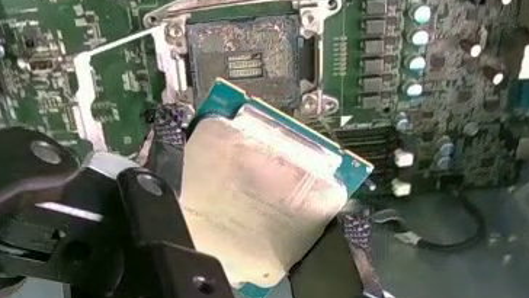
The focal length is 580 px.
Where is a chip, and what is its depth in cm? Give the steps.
Pixel: (255, 186)
Opposite edges: (183, 151), (320, 236)
Size in the image = √((320 - 183)² + (236 - 151)²) = 161 px
Actual size ≈ 4.2 cm
Depth = focal length × actual size / size in the image = 580 × 4.2 / 161 = 15.1 cm
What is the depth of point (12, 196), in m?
0.090
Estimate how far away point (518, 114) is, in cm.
32.7
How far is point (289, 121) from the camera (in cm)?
13.9
